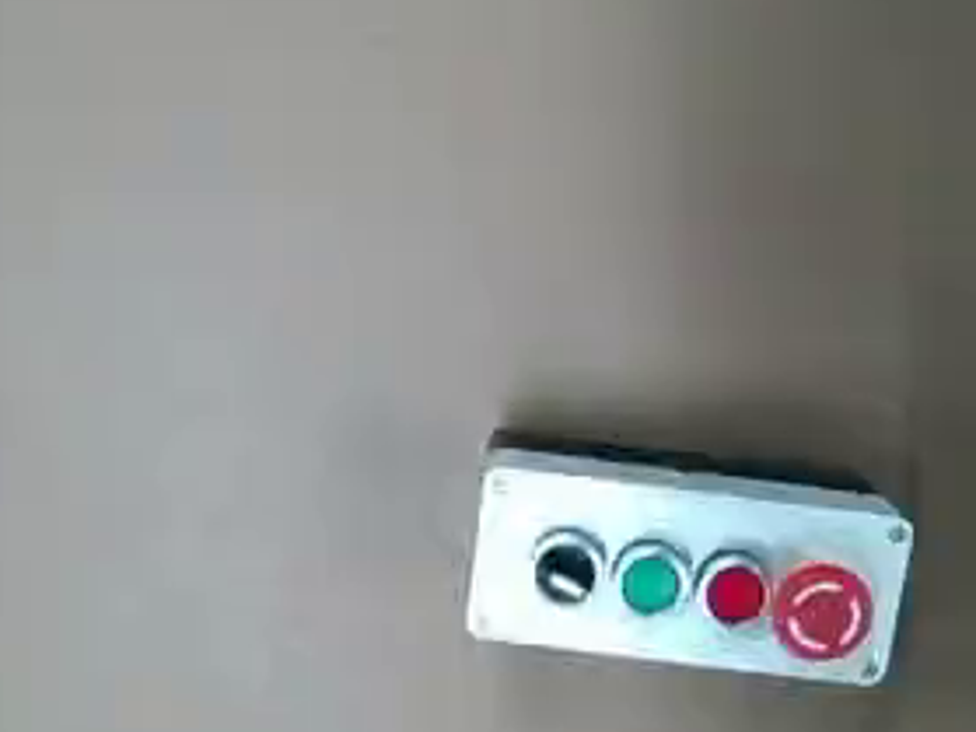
### Let me know the depth of the control box at (690, 586). [cm]
53.2

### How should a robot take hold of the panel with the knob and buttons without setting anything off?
Grip it by the sides of its casing and keep clear of the buttons and knob on its face.

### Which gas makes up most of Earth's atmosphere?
Nitrogen

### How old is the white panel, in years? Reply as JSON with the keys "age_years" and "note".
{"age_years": null, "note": "The photo can't show how old the panel is."}

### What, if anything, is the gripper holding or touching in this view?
No gripper is visible in the photo, and nothing is seen being held or touched.

